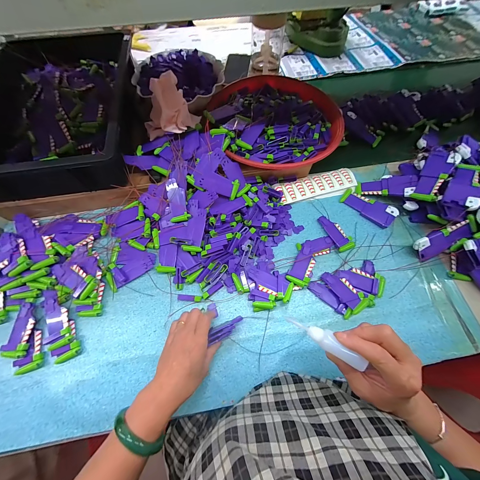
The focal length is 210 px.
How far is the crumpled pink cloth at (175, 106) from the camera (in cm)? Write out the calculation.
Endpoints: (161, 74), (184, 132)
True size: about 12.9 cm
Size in pixels = sqrt((184 - 161)^2 + (132 - 74)^2) = 62 px
Depth = focal length * true size / size in pixels = 210 * 12.9 / 62 = 43.7 cm
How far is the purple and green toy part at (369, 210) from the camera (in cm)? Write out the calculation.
Endpoints: (342, 195), (394, 220)
True size: about 13.2 cm
Size in pixels = sqrt((394 - 342)^2 + (220 - 195)^2) = 58 px
Depth = focal length * true size / size in pixels = 210 * 13.2 / 58 = 47.8 cm
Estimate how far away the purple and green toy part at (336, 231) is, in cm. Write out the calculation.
Endpoints: (319, 217), (349, 249)
True size: about 9.7 cm
Size in pixels = sqrt((349 - 319)^2 + (249 - 217)^2) = 44 px
Depth = focal length * true size / size in pixels = 210 * 9.7 / 44 = 46.3 cm
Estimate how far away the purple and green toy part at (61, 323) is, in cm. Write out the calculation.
Endpoints: (46, 291), (67, 361)
True size: about 13.3 cm
Size in pixels = sqrt((67 - 46)^2 + (361 - 291)^2) = 73 px
Depth = focal length * true size / size in pixels = 210 * 13.3 / 73 = 38.3 cm
